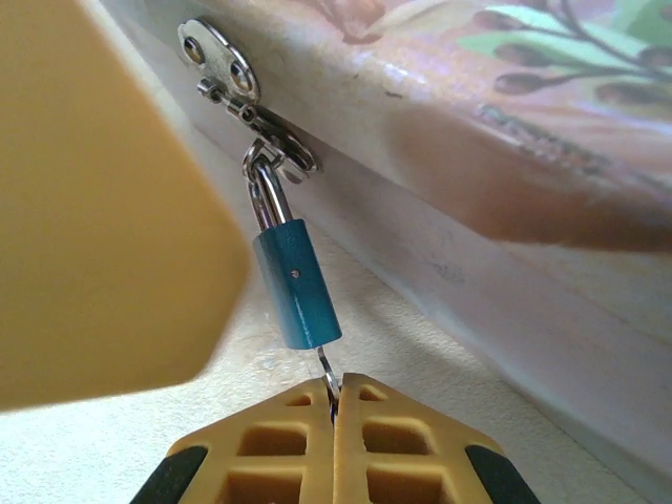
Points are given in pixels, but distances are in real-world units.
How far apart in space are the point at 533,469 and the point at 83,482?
121 millimetres

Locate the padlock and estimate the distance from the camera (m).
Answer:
[297,289], 0.088 m

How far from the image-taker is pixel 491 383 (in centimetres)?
10.1

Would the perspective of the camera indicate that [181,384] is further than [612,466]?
Yes

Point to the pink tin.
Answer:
(494, 158)

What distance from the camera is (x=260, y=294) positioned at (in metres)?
0.131

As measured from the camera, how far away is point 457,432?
0.068 m

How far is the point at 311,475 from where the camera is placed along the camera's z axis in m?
0.057

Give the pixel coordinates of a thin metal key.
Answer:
(327, 370)

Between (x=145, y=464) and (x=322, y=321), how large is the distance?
0.074m

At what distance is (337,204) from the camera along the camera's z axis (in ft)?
0.345

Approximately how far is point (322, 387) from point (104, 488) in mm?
79

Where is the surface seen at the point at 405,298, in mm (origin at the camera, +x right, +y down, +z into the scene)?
(19, 14, 115)

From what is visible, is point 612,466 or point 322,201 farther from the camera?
point 322,201

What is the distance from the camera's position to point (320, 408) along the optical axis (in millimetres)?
76

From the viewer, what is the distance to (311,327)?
8.7 cm

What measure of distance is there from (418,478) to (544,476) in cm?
4.7

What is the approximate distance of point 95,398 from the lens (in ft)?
0.422

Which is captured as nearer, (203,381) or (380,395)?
(380,395)

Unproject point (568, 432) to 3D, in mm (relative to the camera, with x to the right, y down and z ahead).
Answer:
(51, 40, 89)
